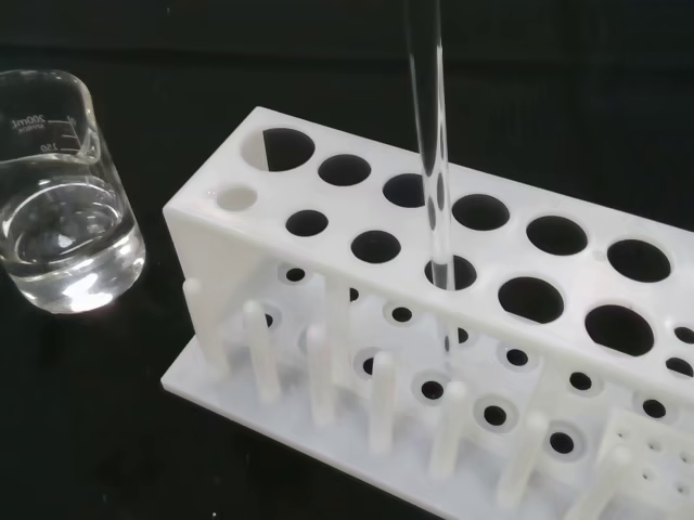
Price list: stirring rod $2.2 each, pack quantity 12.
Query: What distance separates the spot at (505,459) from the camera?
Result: ~10.6 inches
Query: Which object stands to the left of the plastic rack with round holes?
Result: A clear glass beaker
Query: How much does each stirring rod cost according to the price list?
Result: Each stirring rod costs $2.2.
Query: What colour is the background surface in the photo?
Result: Black
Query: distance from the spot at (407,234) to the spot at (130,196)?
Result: ~8.1 inches
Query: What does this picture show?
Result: A white plastic test tube rack with a clear glass tube in one of its holes, next to a beaker of clear liquid on a black surface.
